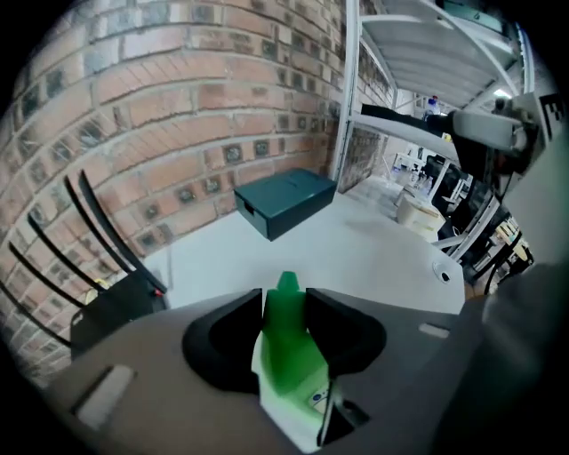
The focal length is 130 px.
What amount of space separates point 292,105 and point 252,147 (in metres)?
0.171

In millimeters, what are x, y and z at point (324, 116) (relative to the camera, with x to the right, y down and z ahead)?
(145, -394, 395)

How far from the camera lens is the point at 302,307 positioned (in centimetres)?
9.2

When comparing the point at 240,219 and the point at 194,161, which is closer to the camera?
the point at 194,161

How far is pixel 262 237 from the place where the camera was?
291 millimetres

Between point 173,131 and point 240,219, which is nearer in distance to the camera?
point 173,131

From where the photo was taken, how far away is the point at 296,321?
0.285ft

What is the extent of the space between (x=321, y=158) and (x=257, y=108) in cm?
33.7

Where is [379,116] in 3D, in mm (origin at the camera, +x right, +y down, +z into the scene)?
(352, -407, 354)

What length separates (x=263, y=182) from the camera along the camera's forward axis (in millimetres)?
340

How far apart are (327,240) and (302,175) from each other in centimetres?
21.0

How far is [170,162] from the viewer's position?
191 millimetres

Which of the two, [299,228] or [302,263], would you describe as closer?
[302,263]

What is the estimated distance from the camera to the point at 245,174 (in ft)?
1.063

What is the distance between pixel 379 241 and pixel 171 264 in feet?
1.575

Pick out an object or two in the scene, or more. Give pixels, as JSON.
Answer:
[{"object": "green bottle", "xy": [289, 349]}]

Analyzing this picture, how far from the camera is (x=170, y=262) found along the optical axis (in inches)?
8.99

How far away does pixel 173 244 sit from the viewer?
263 millimetres
